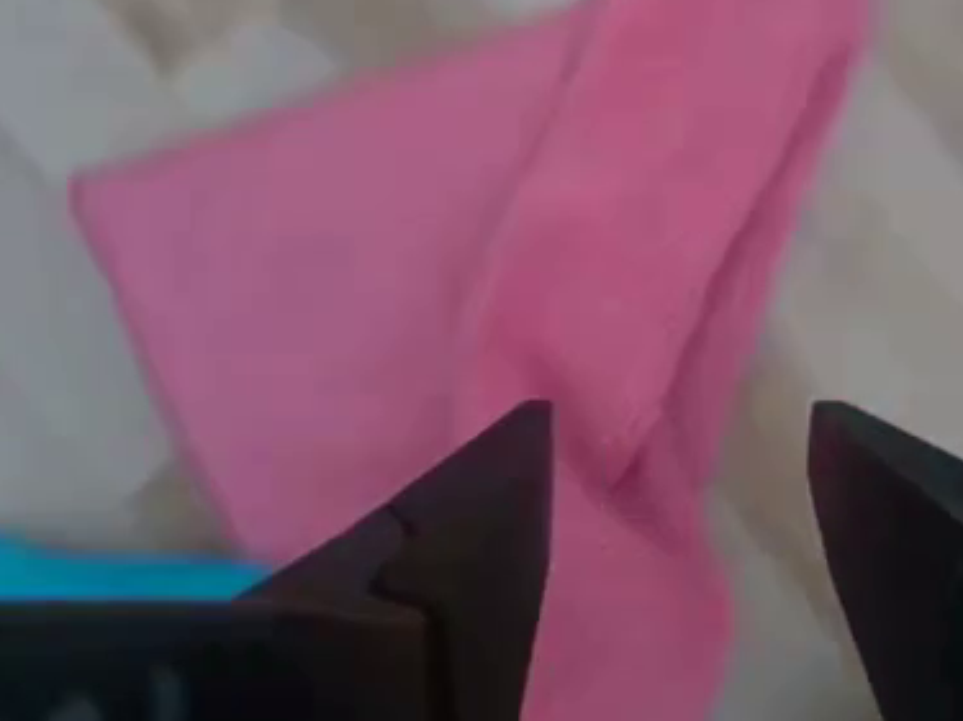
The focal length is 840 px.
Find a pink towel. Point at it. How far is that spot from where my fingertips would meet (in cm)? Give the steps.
Where the fingertips would meet: at (684, 429), depth ~ 10.9 cm
Pink towel: at (466, 239), depth ~ 22.1 cm
Ahead = object depth - fingertip depth = 22.1 - 10.9 = 11.2 cm
Right of the fingertips ~ -4.7 cm
Down from the fingertips ~ -3.1 cm
Distance = sqrt(ahead**2 + right**2 + down**2) = sqrt(11.2**2 + (-4.7)**2 + (-3.1)**2) = 12.5 cm
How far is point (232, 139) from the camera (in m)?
0.224
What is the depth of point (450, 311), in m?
0.220
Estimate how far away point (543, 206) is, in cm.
21.8
